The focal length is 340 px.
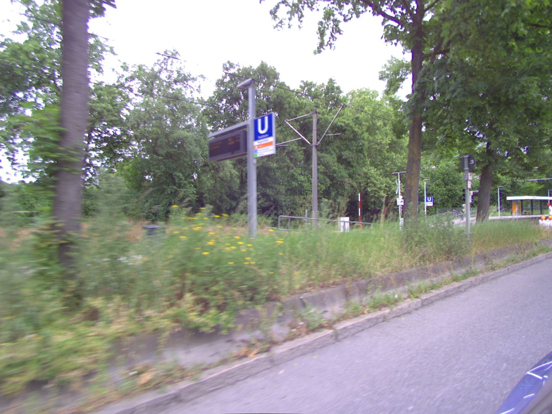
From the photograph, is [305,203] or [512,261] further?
[305,203]

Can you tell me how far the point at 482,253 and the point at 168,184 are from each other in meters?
18.9

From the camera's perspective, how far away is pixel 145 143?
68.0ft

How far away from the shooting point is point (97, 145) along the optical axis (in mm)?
18089

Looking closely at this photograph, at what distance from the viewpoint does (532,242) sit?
1129cm

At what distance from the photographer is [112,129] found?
21.0 m

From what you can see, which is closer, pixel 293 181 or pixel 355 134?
pixel 293 181

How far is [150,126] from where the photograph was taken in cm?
1799

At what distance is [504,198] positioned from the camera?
60.3 m

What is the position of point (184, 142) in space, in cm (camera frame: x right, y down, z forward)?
(-522, -354, 1927)

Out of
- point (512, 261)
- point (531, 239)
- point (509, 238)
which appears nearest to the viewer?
point (512, 261)

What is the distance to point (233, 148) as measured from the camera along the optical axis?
861cm

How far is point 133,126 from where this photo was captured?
1830 cm

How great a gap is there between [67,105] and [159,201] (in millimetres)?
18617

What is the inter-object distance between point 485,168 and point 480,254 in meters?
8.04

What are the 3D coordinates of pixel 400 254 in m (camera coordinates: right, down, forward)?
(2.34, 0.87, 6.59)

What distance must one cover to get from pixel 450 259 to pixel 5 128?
64.3 ft

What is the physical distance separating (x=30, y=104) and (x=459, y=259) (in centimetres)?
789

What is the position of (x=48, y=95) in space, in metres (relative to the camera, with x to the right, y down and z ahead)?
(-2.35, -1.10, 3.42)

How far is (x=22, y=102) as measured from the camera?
3287mm

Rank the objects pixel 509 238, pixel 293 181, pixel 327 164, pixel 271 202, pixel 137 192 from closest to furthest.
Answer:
pixel 509 238 → pixel 137 192 → pixel 271 202 → pixel 293 181 → pixel 327 164

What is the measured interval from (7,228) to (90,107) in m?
1.69

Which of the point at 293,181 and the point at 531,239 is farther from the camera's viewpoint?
the point at 293,181
